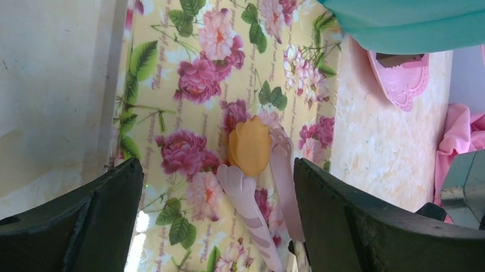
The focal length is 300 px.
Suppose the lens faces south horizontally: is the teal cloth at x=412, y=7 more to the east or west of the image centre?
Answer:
west
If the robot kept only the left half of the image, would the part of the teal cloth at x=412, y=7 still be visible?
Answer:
no
